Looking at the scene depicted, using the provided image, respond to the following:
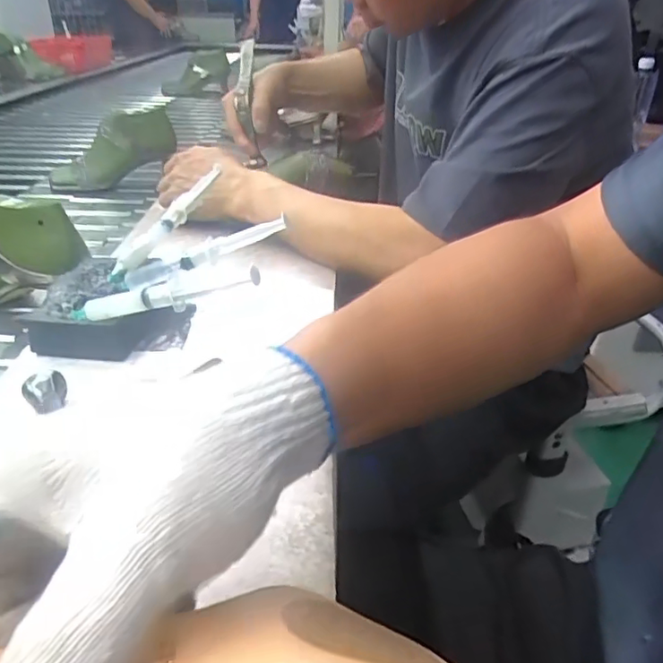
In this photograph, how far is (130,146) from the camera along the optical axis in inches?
40.88

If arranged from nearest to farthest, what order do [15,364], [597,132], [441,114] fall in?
[15,364]
[597,132]
[441,114]

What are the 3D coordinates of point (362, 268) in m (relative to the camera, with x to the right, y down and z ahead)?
(0.033, -0.067, 0.619)

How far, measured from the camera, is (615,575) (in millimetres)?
352

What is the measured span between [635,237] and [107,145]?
962mm

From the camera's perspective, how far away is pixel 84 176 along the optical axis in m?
1.027

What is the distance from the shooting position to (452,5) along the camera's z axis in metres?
0.604

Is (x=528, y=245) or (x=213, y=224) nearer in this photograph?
(x=528, y=245)

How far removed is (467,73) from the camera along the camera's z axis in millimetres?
633

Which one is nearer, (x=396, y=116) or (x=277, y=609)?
(x=277, y=609)

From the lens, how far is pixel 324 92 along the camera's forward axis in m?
0.922

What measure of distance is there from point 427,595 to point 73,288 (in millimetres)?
382

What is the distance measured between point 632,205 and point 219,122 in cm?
156.4

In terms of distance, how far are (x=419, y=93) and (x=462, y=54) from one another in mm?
78

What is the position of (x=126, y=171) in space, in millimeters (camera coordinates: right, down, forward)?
(-374, -292, 1061)

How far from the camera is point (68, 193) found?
101.8 centimetres

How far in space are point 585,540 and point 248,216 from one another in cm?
86.9

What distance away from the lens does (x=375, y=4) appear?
1.960ft

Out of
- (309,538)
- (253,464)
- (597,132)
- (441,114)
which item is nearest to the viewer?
(253,464)

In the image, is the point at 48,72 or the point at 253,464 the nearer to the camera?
the point at 253,464

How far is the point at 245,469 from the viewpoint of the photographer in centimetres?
19.6

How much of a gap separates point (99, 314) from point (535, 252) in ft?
1.043

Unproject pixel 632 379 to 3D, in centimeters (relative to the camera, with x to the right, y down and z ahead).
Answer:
(47.1, 7.5, 90.7)
